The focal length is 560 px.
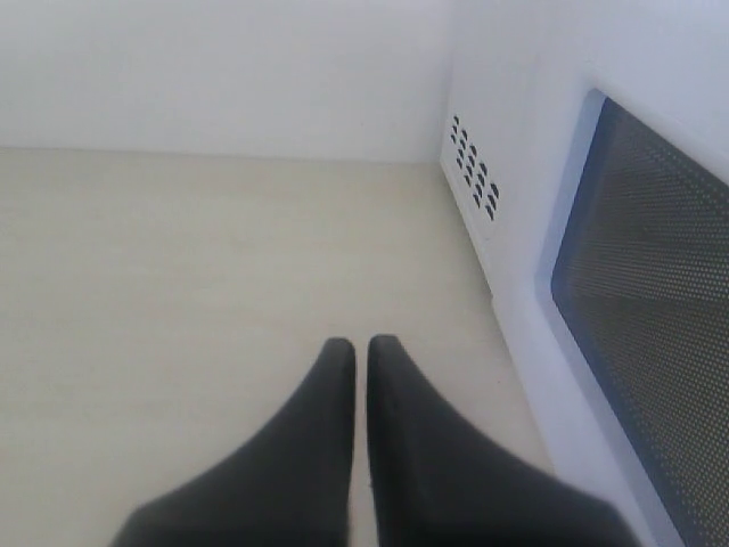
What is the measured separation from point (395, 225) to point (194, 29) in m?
0.213

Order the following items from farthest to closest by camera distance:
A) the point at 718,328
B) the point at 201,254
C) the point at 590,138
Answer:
the point at 201,254, the point at 590,138, the point at 718,328

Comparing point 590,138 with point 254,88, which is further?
point 254,88

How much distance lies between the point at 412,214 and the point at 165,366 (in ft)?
0.695

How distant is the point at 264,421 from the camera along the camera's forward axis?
0.246m

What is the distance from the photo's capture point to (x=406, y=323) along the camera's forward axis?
0.308 m

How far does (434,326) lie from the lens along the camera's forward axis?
30.8 centimetres

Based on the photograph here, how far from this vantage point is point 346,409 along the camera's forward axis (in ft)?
0.282

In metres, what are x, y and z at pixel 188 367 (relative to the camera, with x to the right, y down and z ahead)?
(-0.084, 0.057, 0.271)

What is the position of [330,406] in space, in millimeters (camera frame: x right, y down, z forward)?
(-5, 24, 85)

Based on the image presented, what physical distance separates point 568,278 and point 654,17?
119mm

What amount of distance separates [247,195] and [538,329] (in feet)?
0.799

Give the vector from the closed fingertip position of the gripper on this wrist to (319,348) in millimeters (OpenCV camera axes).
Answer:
(-24, 19, 168)

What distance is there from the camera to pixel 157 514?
0.178 ft

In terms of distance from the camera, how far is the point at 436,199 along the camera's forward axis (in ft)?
1.438

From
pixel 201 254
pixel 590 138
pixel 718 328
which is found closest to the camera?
pixel 718 328

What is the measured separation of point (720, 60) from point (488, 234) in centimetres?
18.7

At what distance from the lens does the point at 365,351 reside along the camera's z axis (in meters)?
0.107

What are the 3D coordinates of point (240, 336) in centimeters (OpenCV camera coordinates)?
(-6.3, 4.6, 29.2)

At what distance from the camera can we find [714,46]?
161mm

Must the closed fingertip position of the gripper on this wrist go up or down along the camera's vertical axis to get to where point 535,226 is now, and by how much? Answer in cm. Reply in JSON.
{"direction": "up", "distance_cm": 4.3}

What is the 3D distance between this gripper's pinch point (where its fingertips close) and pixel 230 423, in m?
0.145

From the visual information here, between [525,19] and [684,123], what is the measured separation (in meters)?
0.154

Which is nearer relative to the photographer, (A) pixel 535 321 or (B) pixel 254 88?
(A) pixel 535 321

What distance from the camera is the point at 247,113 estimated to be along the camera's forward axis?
1.519 feet

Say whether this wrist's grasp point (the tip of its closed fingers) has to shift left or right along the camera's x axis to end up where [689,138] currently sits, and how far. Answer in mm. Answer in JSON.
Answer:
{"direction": "right", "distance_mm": 98}
